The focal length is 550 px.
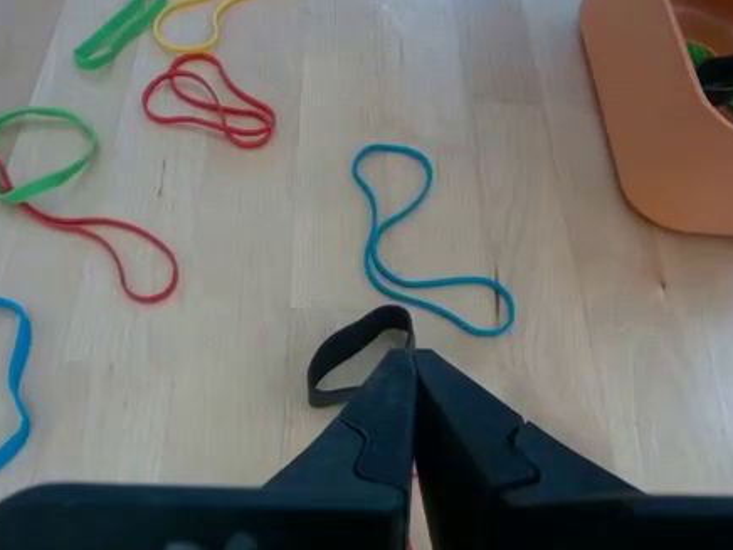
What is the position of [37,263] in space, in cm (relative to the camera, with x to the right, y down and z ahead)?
(-14.6, -0.5, 23.4)

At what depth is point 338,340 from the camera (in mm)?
224

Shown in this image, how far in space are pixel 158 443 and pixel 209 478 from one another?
0.080ft

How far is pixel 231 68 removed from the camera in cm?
30.3

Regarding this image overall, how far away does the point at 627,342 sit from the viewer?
259 millimetres

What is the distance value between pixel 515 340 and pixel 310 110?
0.16 m

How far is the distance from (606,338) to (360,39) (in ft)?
0.71

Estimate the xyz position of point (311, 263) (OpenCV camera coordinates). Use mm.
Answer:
(-26, -5, 254)

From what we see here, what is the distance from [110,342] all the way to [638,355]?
9.30 inches

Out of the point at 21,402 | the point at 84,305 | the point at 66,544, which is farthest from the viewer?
the point at 84,305

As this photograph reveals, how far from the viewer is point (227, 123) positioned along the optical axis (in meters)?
0.28

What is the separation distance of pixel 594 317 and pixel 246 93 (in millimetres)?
213

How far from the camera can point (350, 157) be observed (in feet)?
0.94

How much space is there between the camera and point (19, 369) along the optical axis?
21.2 cm

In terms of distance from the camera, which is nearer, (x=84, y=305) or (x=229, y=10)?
(x=84, y=305)

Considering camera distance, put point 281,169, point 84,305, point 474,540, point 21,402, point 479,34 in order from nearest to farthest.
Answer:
point 474,540
point 21,402
point 84,305
point 281,169
point 479,34

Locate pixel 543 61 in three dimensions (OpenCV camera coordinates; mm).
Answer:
(109, -132, 341)

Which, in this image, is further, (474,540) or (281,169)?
(281,169)

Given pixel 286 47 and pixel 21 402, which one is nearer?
pixel 21 402

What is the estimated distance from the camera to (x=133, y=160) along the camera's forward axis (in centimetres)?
26.5

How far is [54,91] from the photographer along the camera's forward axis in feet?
0.91

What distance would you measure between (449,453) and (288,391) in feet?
0.52

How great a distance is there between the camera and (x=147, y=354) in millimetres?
223
